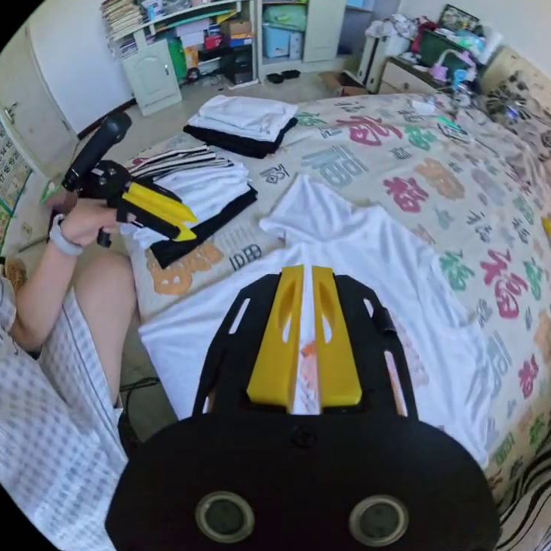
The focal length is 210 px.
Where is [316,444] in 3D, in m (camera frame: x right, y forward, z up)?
(0.009, 0.042, -0.042)

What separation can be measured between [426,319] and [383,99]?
1.040 meters

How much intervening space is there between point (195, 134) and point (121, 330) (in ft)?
1.984

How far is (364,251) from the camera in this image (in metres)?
0.449

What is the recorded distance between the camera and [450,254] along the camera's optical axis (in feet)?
1.427

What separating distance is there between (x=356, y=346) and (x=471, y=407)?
0.574m

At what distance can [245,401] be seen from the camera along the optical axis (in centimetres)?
6.1

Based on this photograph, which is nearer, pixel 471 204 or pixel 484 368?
pixel 484 368

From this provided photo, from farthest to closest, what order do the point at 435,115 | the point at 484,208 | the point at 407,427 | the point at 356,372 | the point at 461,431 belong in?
the point at 435,115 > the point at 484,208 > the point at 461,431 > the point at 356,372 > the point at 407,427

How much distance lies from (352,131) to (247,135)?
0.354 m

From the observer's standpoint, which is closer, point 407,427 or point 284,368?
point 407,427

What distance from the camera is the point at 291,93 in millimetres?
1609

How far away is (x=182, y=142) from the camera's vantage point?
622mm

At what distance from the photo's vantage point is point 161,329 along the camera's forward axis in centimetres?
42.3

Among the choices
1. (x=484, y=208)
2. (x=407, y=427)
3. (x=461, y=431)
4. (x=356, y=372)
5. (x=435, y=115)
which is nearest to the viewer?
(x=407, y=427)

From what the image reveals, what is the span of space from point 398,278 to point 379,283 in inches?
2.10

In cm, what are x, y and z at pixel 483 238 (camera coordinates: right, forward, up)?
(64.4, 44.8, 11.7)

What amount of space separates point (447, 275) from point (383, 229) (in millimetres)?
206

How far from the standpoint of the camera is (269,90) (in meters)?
1.663

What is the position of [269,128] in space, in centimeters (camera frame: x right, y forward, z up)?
(-2.7, 51.4, 41.0)

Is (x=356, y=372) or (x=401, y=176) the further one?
(x=401, y=176)

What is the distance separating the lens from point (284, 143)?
0.582 metres

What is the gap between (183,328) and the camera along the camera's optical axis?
41.9cm
